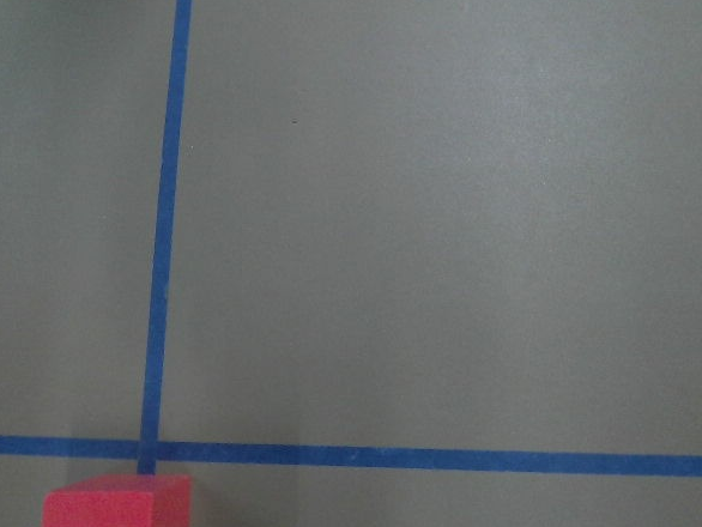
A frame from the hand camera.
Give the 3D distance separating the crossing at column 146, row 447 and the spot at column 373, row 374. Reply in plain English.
Between the crossing at column 146, row 447 and the spot at column 373, row 374, the distance is 12.6cm.
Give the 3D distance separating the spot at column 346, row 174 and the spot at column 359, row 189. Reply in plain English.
Between the spot at column 346, row 174 and the spot at column 359, row 189, the distance is 1.2cm.
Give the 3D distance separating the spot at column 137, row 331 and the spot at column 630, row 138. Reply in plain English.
Between the spot at column 137, row 331 and the spot at column 630, row 138, the distance is 29.2cm.
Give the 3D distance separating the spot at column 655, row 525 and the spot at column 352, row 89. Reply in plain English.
Between the spot at column 655, row 525 and the spot at column 352, row 89, the distance is 27.6cm.
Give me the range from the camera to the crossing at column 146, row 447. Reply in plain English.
The crossing at column 146, row 447 appears at a camera distance of 29.0cm.
